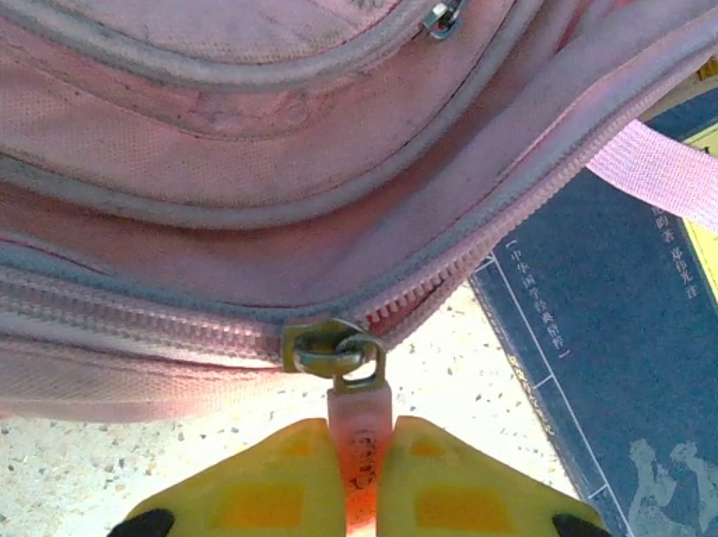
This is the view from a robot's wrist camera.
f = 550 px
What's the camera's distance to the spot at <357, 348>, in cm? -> 9 cm.
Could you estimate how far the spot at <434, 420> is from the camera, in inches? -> 8 in.
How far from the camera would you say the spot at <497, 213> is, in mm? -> 102 mm.
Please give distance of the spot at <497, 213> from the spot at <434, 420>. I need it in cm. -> 12 cm.
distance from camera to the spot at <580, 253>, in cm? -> 20 cm.
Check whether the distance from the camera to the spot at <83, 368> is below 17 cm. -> Yes.
